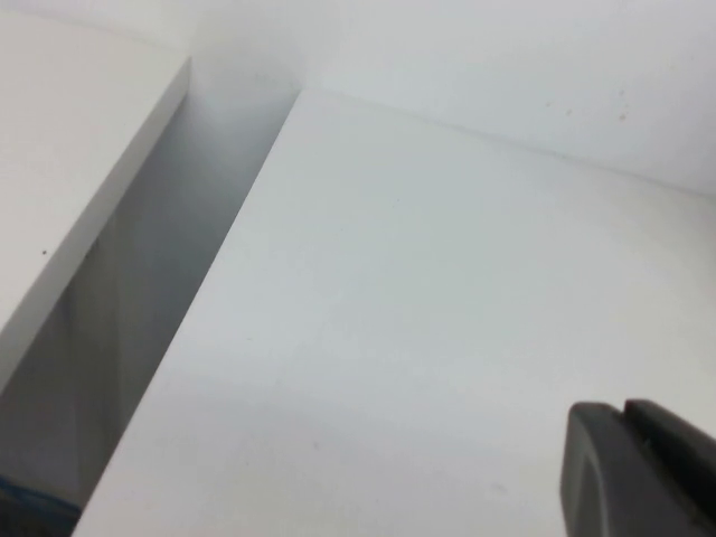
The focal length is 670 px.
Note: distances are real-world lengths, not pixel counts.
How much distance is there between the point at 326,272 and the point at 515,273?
12.5 cm

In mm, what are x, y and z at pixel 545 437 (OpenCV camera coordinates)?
(90, 76, 320)

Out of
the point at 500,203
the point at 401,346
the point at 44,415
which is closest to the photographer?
the point at 401,346

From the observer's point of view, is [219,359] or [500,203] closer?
[219,359]

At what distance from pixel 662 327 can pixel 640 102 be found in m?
0.220

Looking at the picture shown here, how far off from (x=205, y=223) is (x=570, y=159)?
33.4 centimetres

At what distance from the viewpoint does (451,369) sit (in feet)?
1.116

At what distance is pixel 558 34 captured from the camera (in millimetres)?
521

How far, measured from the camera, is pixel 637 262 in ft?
1.533

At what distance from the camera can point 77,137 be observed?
0.419 m

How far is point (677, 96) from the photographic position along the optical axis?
1.780 ft

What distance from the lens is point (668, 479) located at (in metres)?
0.083

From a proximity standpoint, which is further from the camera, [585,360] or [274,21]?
[274,21]

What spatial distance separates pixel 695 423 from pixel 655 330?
0.071 metres

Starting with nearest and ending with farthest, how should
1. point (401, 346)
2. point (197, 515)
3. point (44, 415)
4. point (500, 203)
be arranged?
point (197, 515)
point (401, 346)
point (500, 203)
point (44, 415)

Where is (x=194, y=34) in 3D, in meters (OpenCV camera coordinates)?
(-0.125, -0.191, 0.534)

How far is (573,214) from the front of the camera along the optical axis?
1.639ft

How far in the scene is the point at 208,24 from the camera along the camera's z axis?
52.8 cm

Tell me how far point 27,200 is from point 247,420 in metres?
0.180

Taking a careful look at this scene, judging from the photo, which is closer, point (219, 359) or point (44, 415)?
point (219, 359)

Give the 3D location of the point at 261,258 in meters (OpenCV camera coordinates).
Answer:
(-0.051, -0.010, 0.371)

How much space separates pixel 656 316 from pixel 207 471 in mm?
297

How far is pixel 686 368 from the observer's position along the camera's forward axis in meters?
0.389
